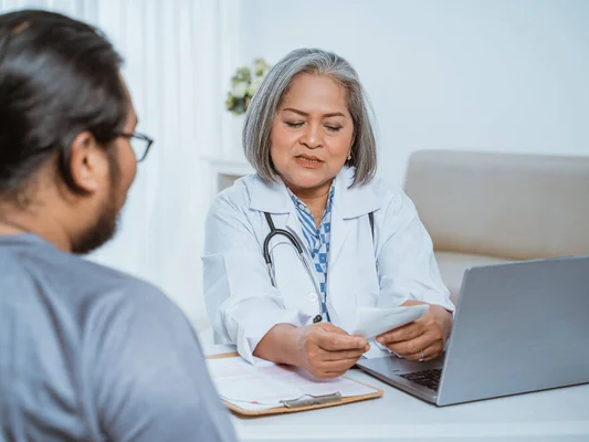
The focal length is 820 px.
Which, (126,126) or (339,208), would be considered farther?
(339,208)

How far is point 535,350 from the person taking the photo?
137 centimetres

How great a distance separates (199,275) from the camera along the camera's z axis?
4.62 meters

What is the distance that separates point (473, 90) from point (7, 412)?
3773 mm

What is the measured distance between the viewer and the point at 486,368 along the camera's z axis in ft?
4.39

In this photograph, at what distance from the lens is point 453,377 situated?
131cm

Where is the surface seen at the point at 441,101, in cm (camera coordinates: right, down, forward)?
(77, -63, 429)

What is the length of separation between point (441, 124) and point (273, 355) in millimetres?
2977

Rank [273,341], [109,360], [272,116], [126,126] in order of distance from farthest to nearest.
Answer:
1. [272,116]
2. [273,341]
3. [126,126]
4. [109,360]

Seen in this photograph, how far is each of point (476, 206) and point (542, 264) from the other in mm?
2579

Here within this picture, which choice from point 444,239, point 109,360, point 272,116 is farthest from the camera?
point 444,239

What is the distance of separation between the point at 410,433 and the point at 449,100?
325 cm

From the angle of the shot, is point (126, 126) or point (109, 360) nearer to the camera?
point (109, 360)

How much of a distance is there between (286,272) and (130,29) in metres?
2.74

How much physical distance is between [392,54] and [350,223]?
259 centimetres

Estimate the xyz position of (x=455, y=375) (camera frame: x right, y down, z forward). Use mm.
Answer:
(258, 246, 1313)

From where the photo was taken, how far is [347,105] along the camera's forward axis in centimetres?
196

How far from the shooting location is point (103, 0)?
4110mm

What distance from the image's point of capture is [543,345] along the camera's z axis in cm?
138

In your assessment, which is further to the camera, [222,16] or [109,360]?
[222,16]

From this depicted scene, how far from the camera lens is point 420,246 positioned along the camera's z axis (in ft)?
6.43

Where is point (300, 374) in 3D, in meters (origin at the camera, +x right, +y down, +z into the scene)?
(0.01, 0.28, 1.49)

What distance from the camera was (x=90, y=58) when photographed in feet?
2.63
